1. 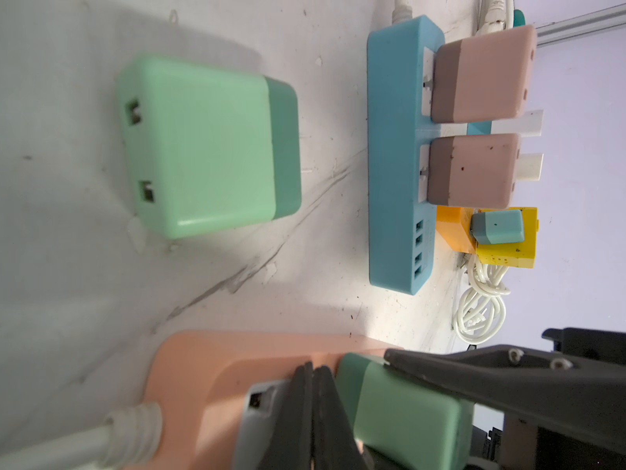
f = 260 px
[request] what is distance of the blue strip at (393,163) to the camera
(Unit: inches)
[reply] roughly 6 inches
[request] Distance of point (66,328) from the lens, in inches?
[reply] roughly 3 inches
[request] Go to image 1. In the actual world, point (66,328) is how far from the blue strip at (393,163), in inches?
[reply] roughly 6 inches
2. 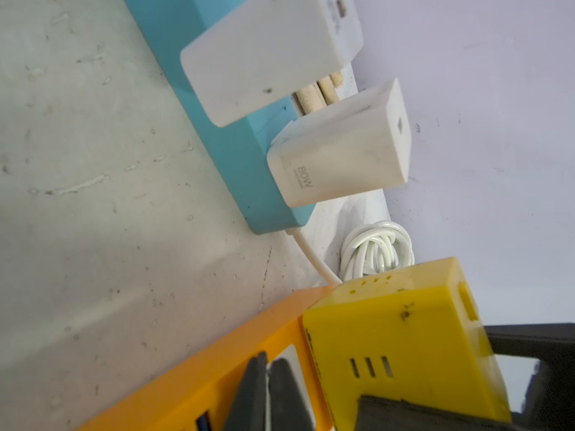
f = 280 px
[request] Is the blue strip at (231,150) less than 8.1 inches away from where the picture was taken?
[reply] yes
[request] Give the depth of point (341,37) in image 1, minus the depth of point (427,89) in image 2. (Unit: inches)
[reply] -12 inches
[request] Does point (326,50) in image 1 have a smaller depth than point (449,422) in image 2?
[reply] no
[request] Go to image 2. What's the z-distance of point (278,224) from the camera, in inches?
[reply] roughly 6 inches
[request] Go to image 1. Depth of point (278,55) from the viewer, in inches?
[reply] roughly 4 inches
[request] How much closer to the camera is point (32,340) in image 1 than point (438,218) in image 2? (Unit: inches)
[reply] 17 inches
